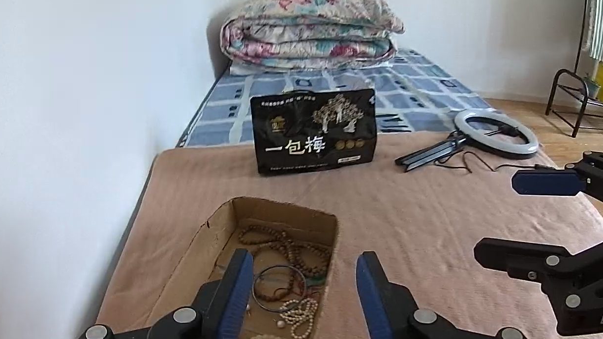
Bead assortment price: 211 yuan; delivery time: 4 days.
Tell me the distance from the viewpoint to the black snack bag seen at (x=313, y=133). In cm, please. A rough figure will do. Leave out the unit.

55

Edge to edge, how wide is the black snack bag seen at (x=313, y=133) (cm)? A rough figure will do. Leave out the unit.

15

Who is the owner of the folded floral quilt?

The photo does not show who owns the quilt, so I cannot tell.

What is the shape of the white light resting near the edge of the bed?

The light is shaped like a ring.

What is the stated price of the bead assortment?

211 yuan

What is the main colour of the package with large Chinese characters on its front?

Black

